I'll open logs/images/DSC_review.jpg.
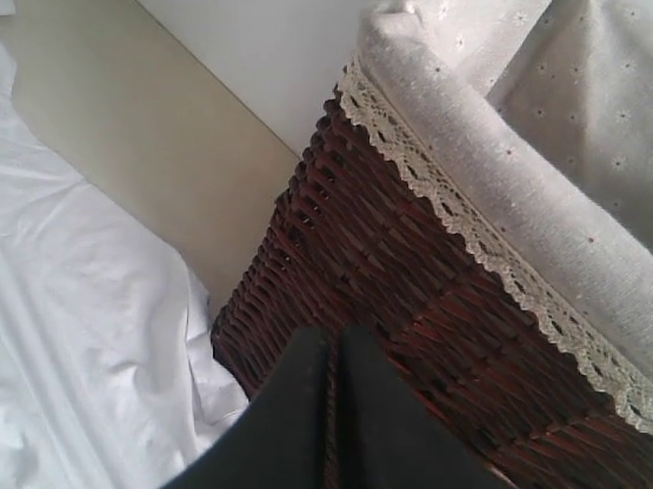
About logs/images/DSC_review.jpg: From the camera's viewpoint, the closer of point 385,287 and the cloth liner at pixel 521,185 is the cloth liner at pixel 521,185.
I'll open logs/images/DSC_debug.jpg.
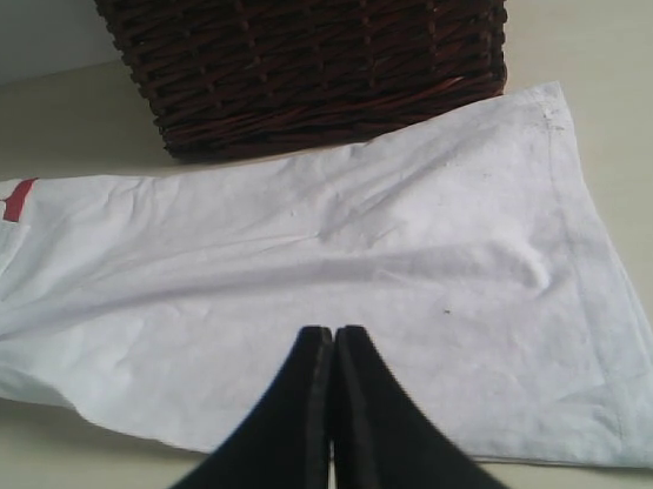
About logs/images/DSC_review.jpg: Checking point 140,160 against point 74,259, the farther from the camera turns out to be point 140,160.
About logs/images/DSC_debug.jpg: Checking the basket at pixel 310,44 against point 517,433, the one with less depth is point 517,433.
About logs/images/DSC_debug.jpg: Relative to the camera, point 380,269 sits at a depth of 349 mm.
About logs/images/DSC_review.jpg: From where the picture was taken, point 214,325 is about 534 mm away.
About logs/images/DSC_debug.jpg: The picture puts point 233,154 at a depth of 475 mm.
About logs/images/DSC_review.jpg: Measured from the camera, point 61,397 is 463 mm away.
